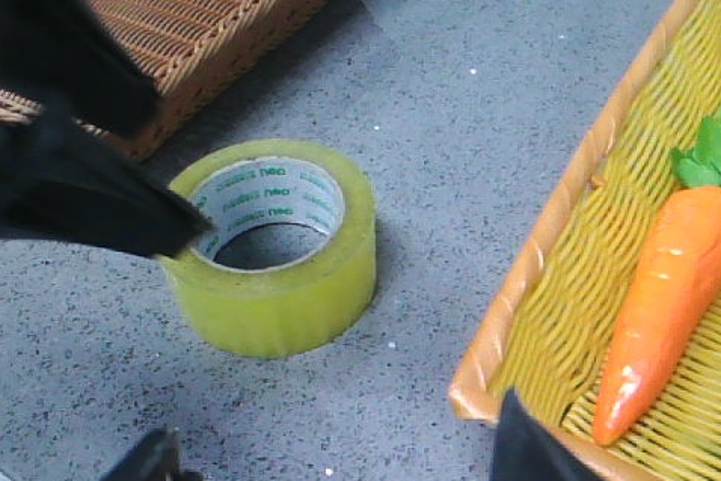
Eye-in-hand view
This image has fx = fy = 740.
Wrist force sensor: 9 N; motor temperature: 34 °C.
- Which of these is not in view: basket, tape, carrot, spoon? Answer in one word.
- Spoon
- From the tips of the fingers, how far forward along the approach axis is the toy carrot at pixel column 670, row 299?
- roughly 0.202 m
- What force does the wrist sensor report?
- The wrist force sensor reports 9 N.
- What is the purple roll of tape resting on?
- The roll of tape is actually yellowish, not purple, and it rests on a speckled grey surface.
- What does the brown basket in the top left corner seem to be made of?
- It seems to be made of woven wicker or a similar wicker-like material.
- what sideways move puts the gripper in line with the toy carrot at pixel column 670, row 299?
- 0.145 m right
